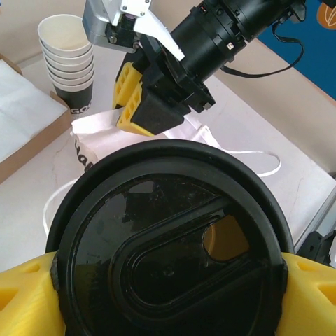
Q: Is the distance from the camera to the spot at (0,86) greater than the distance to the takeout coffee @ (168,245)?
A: Yes
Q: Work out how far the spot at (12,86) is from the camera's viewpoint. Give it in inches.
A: The spot at (12,86) sits about 21.8 inches away.
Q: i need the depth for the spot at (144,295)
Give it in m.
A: Roughly 0.087 meters from the viewpoint.
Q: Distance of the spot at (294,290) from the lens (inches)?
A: Maybe 3.0 inches.
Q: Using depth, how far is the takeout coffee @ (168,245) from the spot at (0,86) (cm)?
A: Roughly 60.2 centimeters in a straight line.
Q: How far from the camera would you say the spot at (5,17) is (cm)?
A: 55.2 centimeters.
